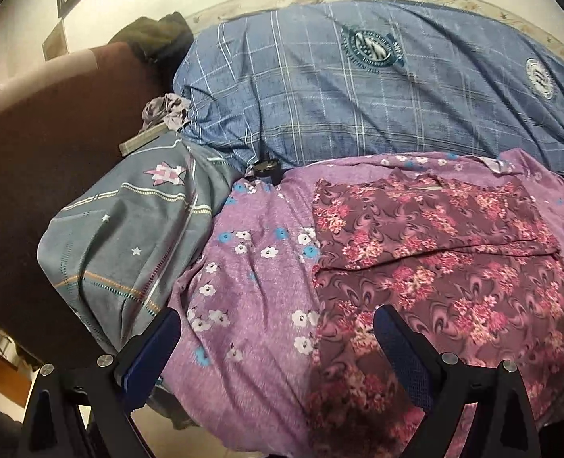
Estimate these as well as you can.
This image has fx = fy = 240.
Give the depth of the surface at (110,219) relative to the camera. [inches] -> Approximately 13.2 in.
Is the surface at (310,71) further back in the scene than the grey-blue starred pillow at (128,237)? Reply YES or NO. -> YES.
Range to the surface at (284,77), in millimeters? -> Approximately 521 mm.
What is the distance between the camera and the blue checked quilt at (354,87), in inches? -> Approximately 19.3 in.
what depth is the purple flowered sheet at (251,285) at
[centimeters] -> Approximately 31.9 cm.
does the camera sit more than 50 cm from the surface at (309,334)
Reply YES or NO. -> NO.
